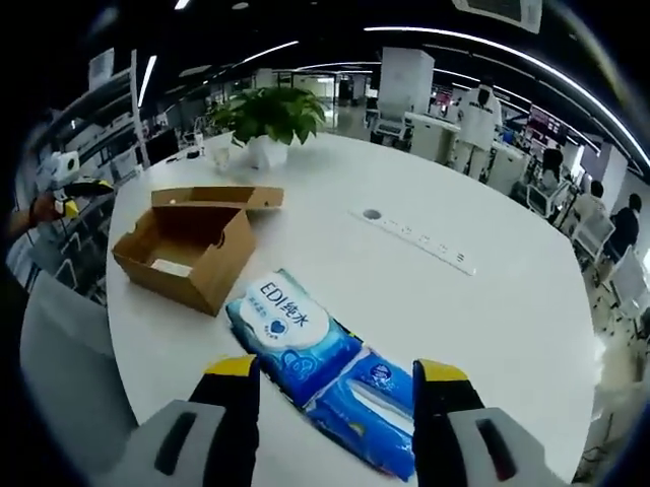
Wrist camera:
How long would a straight line from the surface at 476,166 to the surface at 300,268 be?
A: 275 centimetres
B: 401 centimetres
Answer:
A
Distance from camera: which is greater, the surface at 241,267 or the surface at 339,195?
A: the surface at 339,195
B: the surface at 241,267
Answer:
A
How far is the surface at 190,214 from me, looking through this camera?
A: 35 centimetres
B: 16 centimetres
C: 24 centimetres
Answer:
A
What depth would a depth sensor at the camera report for the surface at 300,268?
A: 35 centimetres
B: 150 centimetres
C: 57 centimetres
D: 92 centimetres
Answer:
A
Find the depth of the surface at 284,330.
A: 43 centimetres
B: 20 centimetres
Answer:
B
Checking: how far is the surface at 476,166 from my camera right now?
A: 112 centimetres
B: 375 centimetres
C: 205 centimetres
Answer:
C
Checking: how far is the surface at 471,253 from my camera right now?
A: 64 centimetres
B: 39 centimetres
Answer:
B
